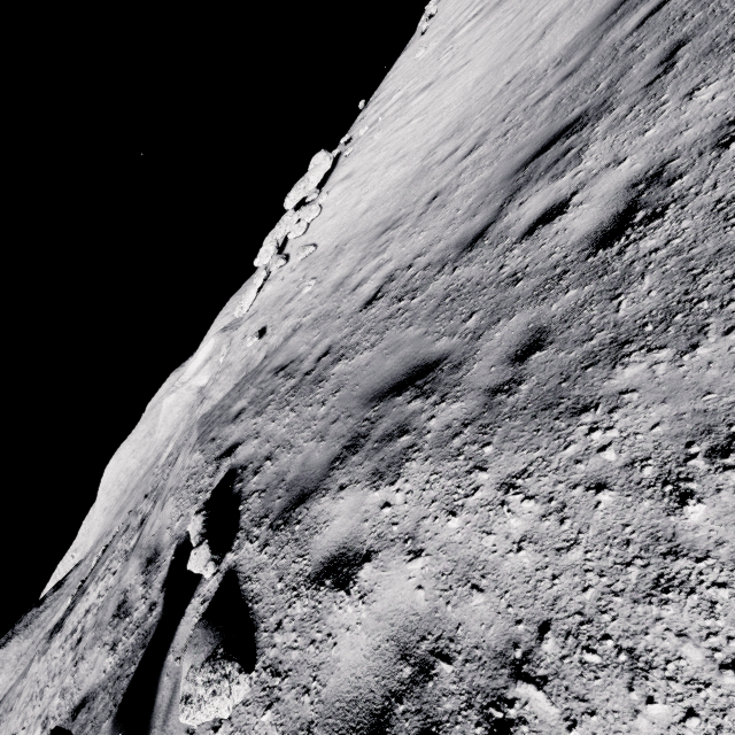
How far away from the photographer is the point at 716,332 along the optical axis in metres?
1.99

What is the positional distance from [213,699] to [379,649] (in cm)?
166

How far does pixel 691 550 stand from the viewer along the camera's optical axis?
152 cm

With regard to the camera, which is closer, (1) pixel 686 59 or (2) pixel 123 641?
(1) pixel 686 59

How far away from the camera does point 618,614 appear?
5.14ft

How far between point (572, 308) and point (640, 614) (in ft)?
6.94

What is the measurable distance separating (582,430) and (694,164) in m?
2.51

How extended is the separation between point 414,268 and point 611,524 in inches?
202

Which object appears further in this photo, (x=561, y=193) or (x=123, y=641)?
(x=123, y=641)

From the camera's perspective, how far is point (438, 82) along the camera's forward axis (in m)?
13.7

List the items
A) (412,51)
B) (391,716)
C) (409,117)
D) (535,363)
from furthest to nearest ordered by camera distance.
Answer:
1. (412,51)
2. (409,117)
3. (535,363)
4. (391,716)

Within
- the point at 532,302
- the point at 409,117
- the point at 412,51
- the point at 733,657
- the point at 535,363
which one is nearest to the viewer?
the point at 733,657

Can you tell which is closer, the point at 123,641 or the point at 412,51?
the point at 123,641

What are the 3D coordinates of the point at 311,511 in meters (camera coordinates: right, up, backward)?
(-0.55, -1.42, -3.62)

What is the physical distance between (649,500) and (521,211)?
153 inches

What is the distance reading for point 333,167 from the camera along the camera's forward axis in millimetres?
17906

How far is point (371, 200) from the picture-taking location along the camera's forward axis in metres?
11.6

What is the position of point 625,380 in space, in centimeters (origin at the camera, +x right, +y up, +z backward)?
(152, -8, -217)

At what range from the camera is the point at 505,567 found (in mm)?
2006

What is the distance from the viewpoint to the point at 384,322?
227 inches

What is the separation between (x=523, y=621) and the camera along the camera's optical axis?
1800mm

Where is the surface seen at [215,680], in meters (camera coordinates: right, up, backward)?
(-1.22, -2.51, -2.95)

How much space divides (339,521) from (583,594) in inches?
79.0
